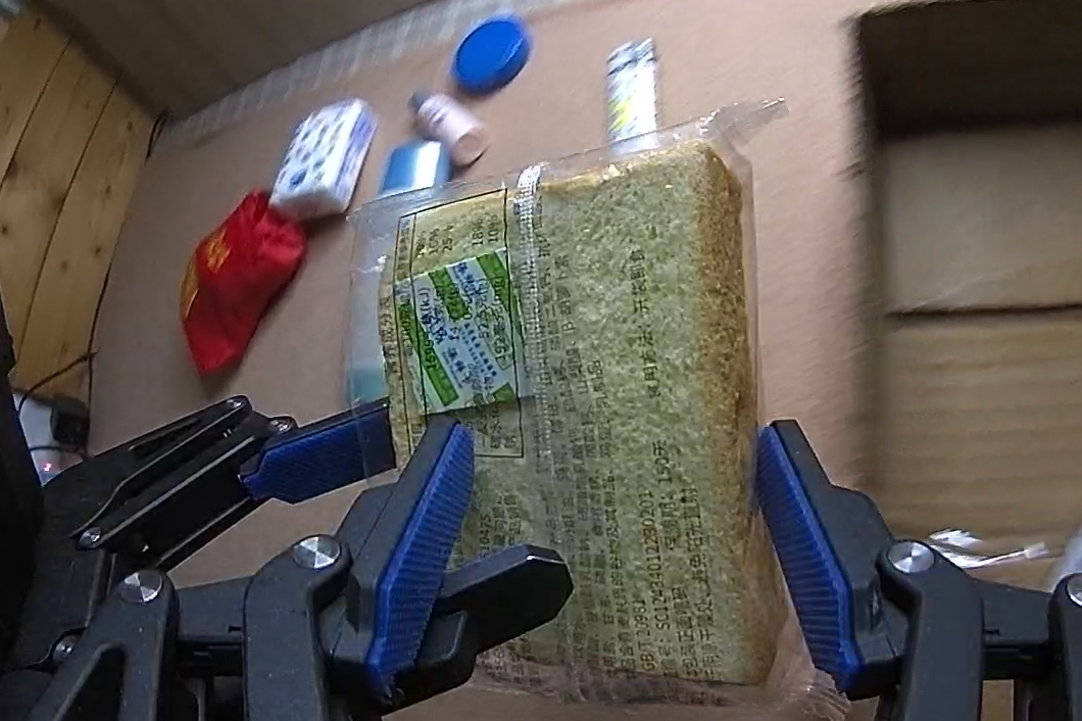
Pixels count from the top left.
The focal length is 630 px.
### Using column numbers that increase to the right, is the column of the blue lid the smaller number compared with the red pouch?
no

### Sliding the red pouch straight sideways out of the frame, which way is the longer trip, left or right?
right

